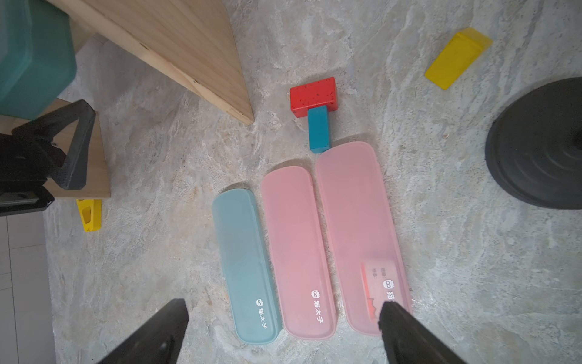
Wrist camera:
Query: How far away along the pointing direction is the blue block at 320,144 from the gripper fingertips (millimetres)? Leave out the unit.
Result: 197
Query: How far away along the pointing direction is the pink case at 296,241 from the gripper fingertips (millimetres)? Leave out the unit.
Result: 170
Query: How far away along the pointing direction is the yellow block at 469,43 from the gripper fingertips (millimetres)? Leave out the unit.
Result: 179
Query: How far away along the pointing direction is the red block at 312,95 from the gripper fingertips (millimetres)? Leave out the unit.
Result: 222
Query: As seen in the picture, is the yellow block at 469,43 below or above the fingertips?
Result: above
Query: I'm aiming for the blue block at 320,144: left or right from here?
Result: right
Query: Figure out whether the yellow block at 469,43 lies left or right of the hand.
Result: right
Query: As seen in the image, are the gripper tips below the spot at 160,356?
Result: no
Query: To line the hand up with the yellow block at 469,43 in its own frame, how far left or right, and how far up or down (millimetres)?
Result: 182 to the right, 119 up
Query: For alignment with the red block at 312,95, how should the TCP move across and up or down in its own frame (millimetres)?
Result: 35 to the right, 73 up
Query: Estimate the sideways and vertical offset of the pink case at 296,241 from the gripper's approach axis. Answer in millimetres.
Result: 16 to the right, 105 down
